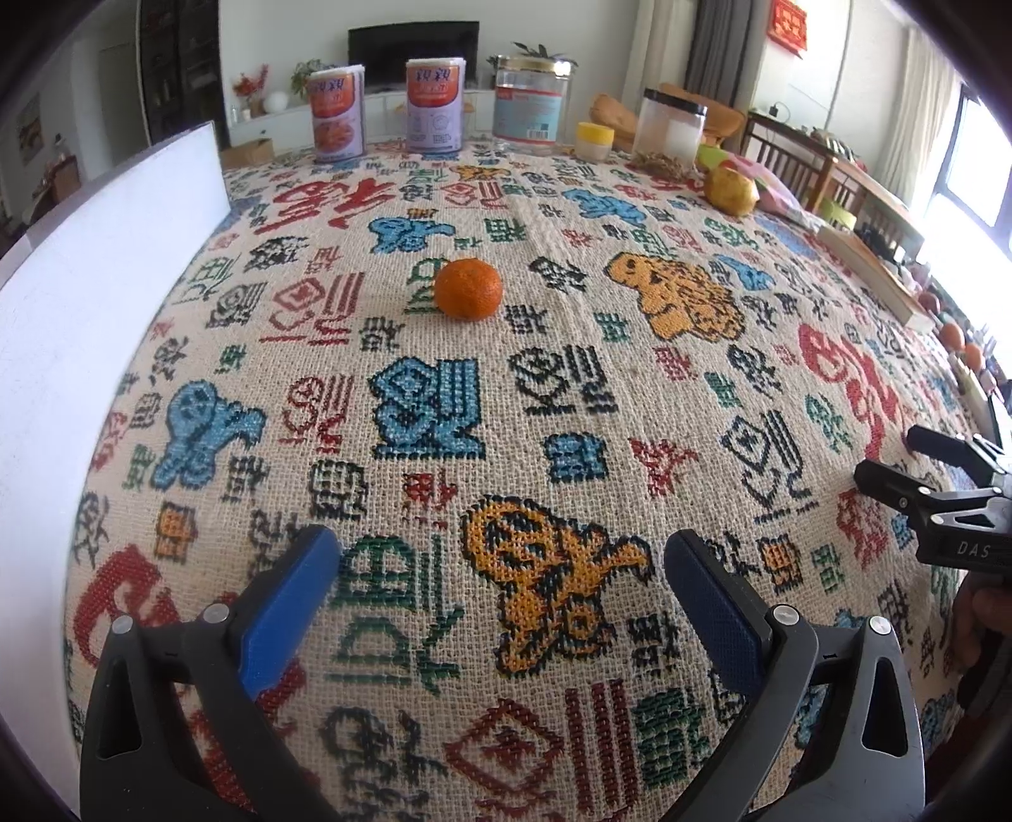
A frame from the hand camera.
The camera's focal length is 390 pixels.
Q1. Shifting the small orange at column 468, row 288 which way, left or right in the camera view, would widen the horizontal gap between it and the pear?
A1. left

Q2. Relative to the pear, is the camera's pointing error a rightward one?
A2. no

Q3. If you set aside whichever of the small orange at column 468, row 288 and the pear is farther from the camera, is the small orange at column 468, row 288 what remains?
A3. yes

